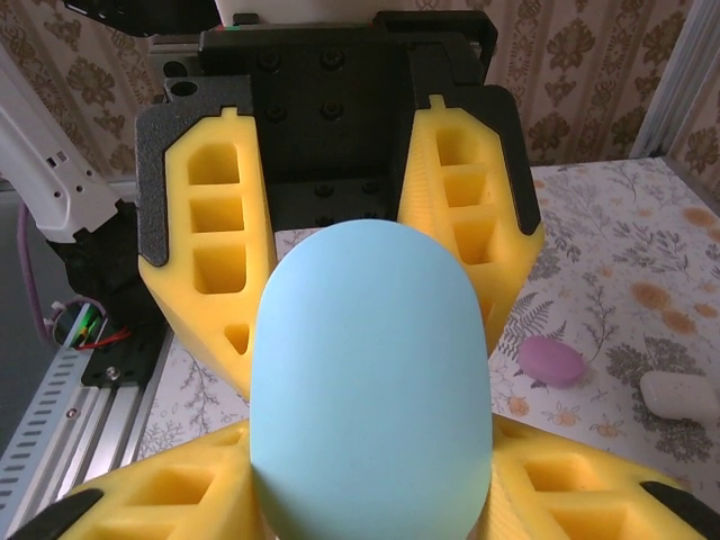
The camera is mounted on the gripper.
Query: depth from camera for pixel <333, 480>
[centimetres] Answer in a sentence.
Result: The range from the camera to pixel <333, 480> is 6.8 cm.
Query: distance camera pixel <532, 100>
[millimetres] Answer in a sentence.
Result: The z-distance from the camera to pixel <532, 100> is 695 mm.
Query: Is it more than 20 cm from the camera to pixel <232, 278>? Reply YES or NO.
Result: NO
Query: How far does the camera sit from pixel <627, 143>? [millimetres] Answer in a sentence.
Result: Pixel <627, 143> is at a depth of 754 mm.
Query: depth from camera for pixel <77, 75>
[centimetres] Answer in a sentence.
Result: In camera coordinates, pixel <77, 75> has a depth of 63.0 cm.
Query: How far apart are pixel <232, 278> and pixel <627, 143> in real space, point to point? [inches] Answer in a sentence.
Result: Measured in 3D, the distance from pixel <232, 278> to pixel <627, 143> is 33.3 in.
